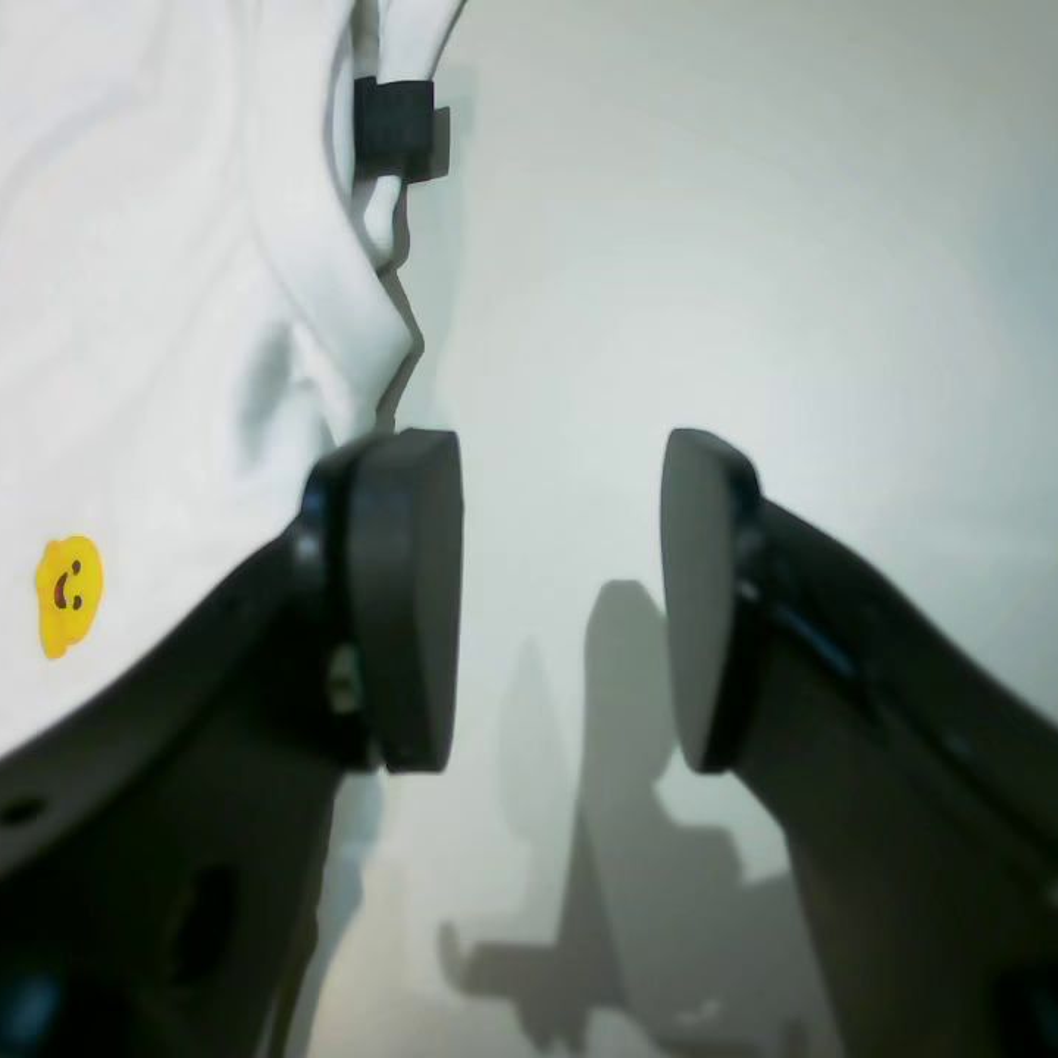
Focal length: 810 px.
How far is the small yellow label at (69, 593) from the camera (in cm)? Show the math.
Real span: about 3.0 cm
Edge pixels: (69, 538), (69, 645)
Span in the image = 645 - 538 = 107 px
Depth = focal length * real span / span in the image = 810 * 3.0 / 107 = 22.7 cm
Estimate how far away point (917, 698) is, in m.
0.065
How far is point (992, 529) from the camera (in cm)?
17.0
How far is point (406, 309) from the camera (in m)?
0.208
